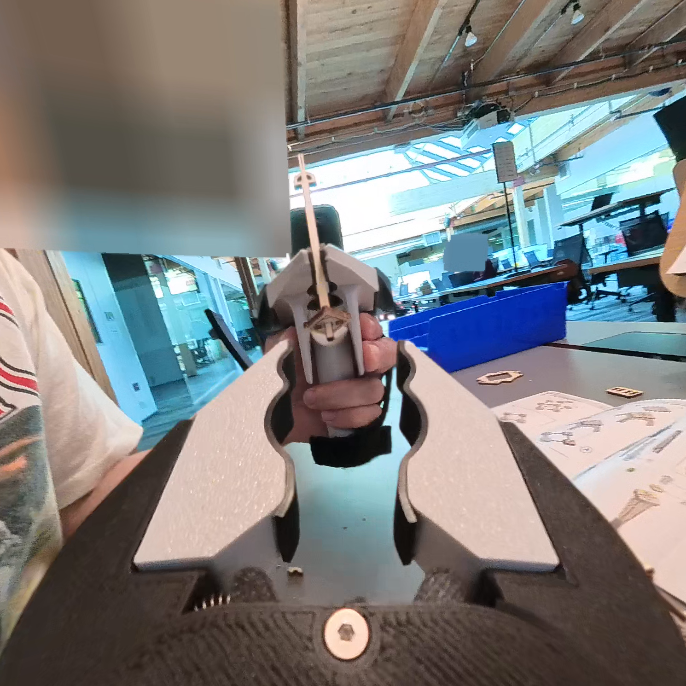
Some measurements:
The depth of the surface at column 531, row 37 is 465 centimetres.
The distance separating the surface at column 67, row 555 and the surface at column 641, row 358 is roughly 60 centimetres.
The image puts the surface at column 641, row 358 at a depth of 48 centimetres.
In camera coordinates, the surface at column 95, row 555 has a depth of 6 centimetres.
